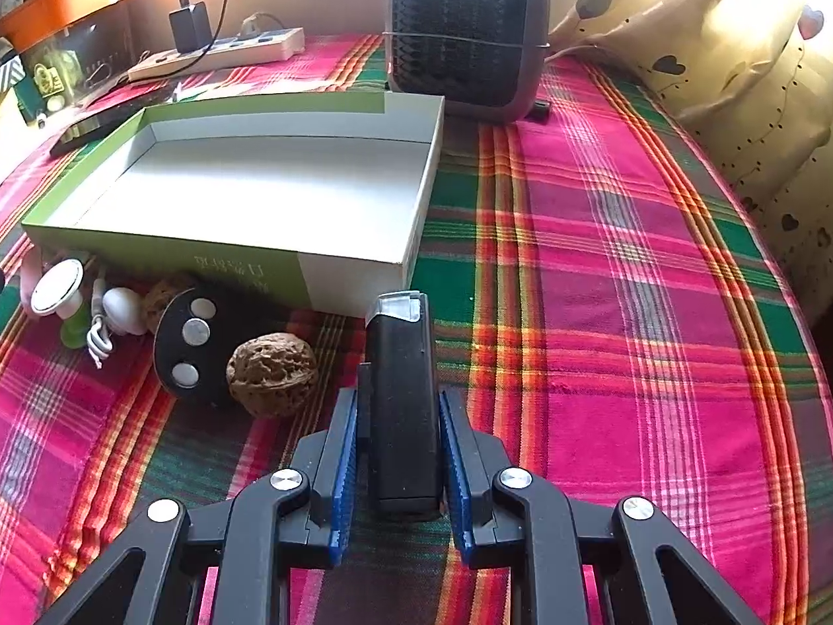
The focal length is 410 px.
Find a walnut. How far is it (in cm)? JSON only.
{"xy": [273, 365], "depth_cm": 12.4}
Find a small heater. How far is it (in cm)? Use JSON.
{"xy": [468, 28], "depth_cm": 22.4}
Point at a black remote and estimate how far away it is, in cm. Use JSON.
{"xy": [187, 345], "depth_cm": 13.3}
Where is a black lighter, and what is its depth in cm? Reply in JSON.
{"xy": [399, 385], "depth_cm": 10.7}
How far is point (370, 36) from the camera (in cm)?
46.2
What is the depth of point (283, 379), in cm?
12.5
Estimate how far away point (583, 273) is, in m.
0.180
